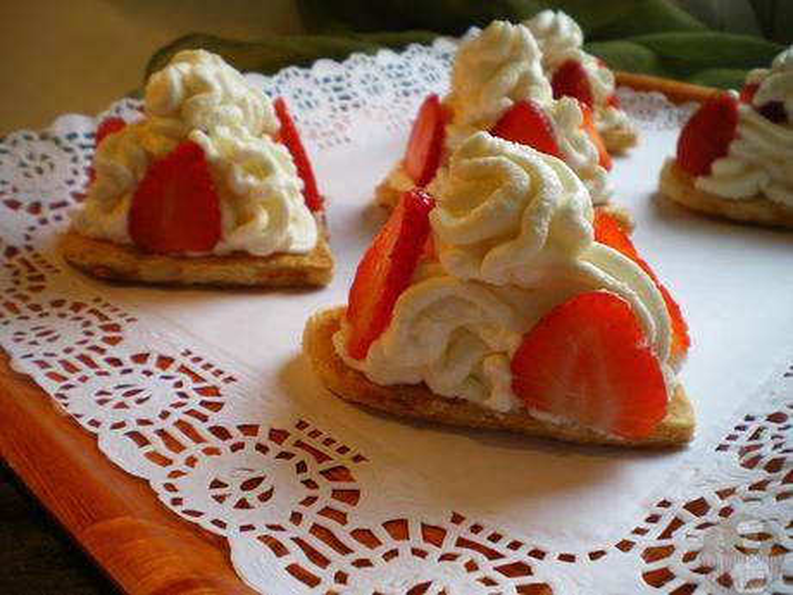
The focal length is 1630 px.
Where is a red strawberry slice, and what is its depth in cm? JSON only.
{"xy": [387, 269], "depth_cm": 30.7}
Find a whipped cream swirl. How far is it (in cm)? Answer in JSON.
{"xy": [500, 275], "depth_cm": 29.5}
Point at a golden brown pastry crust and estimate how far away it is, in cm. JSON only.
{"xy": [459, 407], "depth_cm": 30.9}
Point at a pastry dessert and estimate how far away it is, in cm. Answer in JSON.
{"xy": [507, 313], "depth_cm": 29.9}
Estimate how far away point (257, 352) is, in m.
0.333
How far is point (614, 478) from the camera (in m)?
0.298
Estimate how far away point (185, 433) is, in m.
0.304
